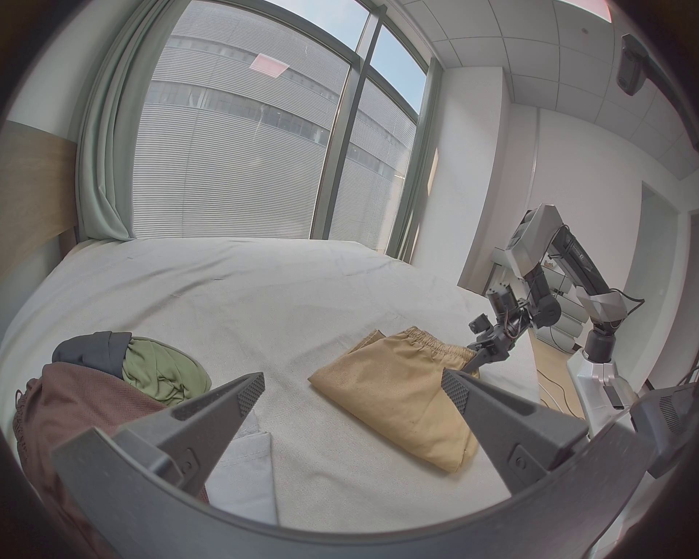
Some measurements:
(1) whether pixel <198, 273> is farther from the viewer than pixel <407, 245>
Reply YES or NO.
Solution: NO
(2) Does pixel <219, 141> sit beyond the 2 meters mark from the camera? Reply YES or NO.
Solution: NO
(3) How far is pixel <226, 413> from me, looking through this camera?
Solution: Looks like 0.055 meters.
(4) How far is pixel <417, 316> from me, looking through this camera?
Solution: Maybe 0.571 meters.
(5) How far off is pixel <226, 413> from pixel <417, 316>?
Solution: Approximately 0.582 meters.
